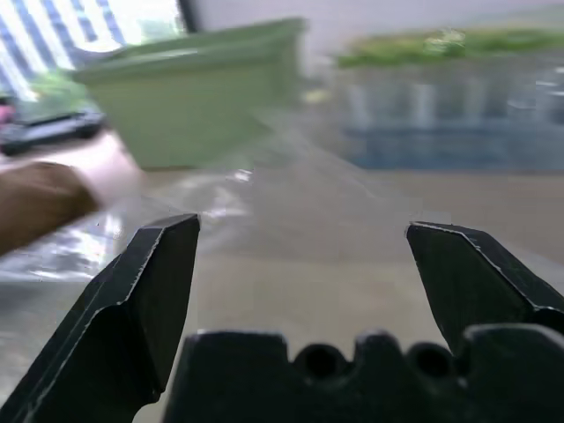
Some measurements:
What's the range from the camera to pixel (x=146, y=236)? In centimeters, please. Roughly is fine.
Approximately 7 cm
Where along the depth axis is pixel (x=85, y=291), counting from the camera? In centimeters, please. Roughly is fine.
Approximately 6 cm
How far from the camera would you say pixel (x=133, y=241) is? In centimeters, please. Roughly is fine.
Approximately 7 cm
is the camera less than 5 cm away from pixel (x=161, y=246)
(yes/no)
No
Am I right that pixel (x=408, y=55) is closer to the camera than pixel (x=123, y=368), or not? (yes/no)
No
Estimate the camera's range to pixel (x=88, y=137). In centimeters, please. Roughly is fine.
Approximately 59 cm
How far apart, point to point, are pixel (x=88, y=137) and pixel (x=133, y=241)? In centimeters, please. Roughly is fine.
Approximately 61 cm
